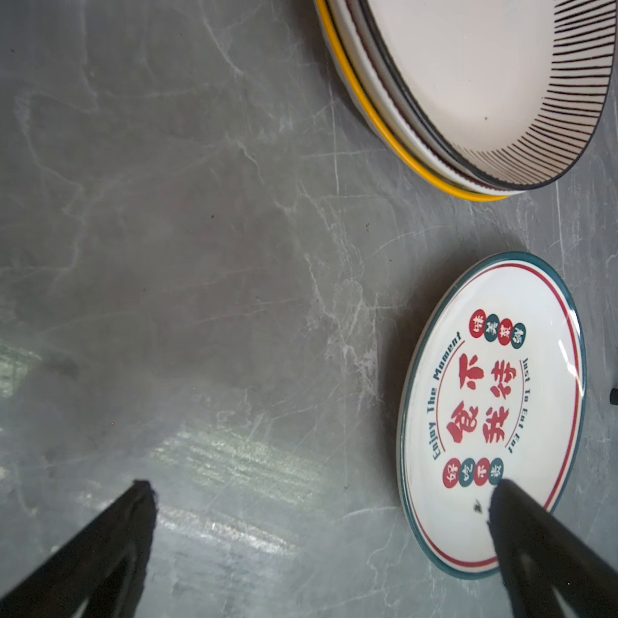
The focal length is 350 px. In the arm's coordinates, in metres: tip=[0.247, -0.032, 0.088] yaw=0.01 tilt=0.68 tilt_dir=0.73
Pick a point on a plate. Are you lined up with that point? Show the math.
Plate: pixel (493, 391)
Where the gripper would land if lowered vertically: (241, 414)
Error right in the image ≈ 0.176 m
Error up in the image ≈ -0.015 m, ignoring height (the point only appears above the landing spot because of the viewpoint)
Image right, in the arm's axes = (cos(yaw), sin(yaw)) = (cos(0.01), sin(0.01)) = (1.000, 0.010)
Image up, in the arm's axes = (-sin(yaw), cos(yaw)) = (-0.010, 1.000)
Move = error right × image right + error up × image up = 0.176 × (1.000, 0.010) + (-0.015) × (-0.010, 1.000) = (0.176, -0.013) m
Goal = tip + move = (0.247, -0.032) + (0.176, -0.013) = (0.423, -0.045) m
Distance to move = √(0.176² + (-0.013)²) = 0.176 m
Lined up (within 0.02 m)? 0.176 ≥ 0.02, so no
